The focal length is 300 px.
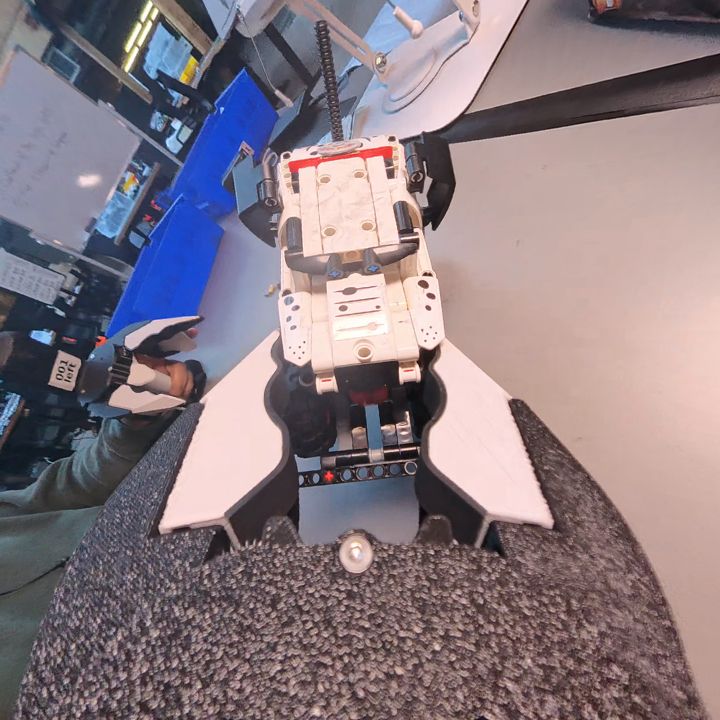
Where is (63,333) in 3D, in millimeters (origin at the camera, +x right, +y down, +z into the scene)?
(-3903, -353, 3978)

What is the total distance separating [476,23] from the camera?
0.975ft

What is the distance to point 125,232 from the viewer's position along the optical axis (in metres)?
2.49

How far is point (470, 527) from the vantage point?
65 millimetres

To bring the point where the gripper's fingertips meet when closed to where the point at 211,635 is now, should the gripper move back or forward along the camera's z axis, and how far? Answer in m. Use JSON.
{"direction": "back", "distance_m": 0.110}

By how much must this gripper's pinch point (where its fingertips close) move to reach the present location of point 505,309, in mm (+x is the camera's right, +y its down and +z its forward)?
(92, -18, 38)

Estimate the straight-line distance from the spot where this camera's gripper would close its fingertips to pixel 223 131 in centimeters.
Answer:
75.1

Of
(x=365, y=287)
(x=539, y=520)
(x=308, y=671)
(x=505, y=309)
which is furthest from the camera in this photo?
(x=505, y=309)

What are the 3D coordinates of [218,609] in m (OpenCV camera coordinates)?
(-0.021, 0.037, 0.045)

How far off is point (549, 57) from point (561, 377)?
0.26m

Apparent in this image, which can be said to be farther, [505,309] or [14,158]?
[14,158]

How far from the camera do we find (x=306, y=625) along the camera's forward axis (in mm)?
44

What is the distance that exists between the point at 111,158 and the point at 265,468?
2.87m

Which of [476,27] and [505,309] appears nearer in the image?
[505,309]

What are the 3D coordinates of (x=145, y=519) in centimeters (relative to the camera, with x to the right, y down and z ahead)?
(-4.3, 3.2, 6.0)

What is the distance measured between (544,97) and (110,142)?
2.77 meters

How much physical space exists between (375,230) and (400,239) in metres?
0.01

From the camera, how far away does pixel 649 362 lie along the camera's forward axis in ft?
0.45

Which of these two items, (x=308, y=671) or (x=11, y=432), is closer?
(x=308, y=671)

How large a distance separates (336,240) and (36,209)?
9.175 feet

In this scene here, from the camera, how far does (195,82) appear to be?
3.00 metres

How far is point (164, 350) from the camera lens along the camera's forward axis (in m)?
0.37

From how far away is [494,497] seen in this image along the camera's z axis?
0.07 m

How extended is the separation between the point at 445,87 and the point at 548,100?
0.13 meters

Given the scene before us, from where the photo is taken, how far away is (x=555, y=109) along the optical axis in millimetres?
218

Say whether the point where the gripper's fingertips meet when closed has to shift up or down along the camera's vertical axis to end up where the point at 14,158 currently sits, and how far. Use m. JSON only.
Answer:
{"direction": "up", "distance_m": 1.163}

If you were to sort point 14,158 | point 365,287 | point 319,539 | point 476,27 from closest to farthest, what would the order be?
point 365,287 → point 319,539 → point 476,27 → point 14,158
